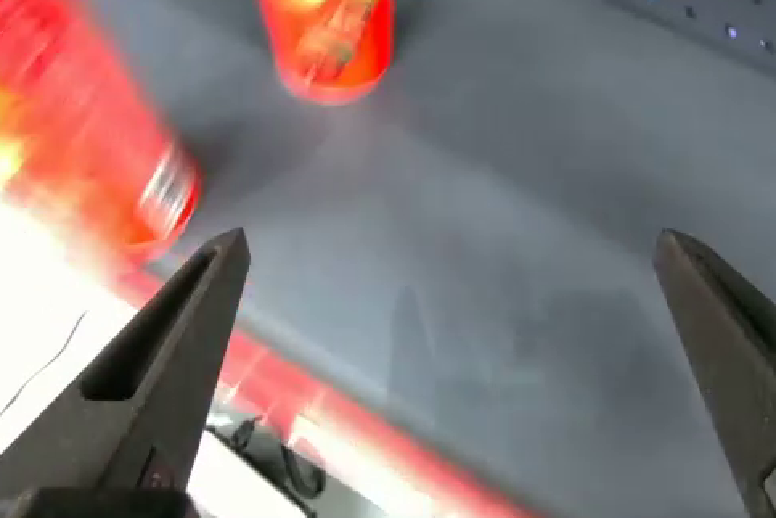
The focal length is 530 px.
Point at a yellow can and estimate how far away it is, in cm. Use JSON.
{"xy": [320, 31], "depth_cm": 25.1}
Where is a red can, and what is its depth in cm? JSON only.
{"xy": [57, 121], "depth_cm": 17.4}
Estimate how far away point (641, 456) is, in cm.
24.0
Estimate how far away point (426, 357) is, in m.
0.251
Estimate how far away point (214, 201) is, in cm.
27.6
